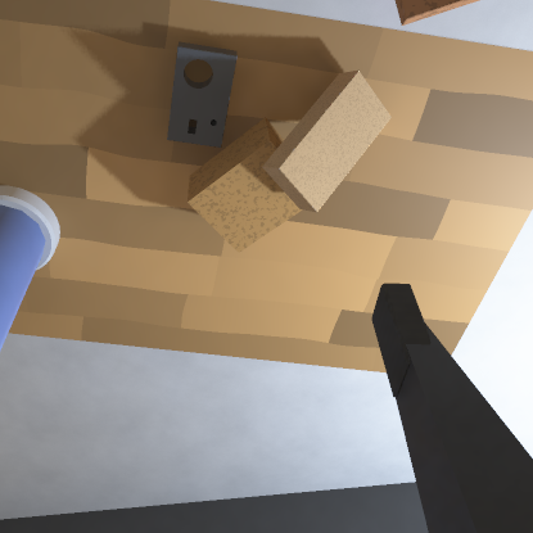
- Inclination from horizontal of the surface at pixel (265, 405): 0°
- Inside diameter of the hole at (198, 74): 23 millimeters
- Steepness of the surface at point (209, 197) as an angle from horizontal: 1°
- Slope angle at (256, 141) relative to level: 89°
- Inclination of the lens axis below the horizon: 52°
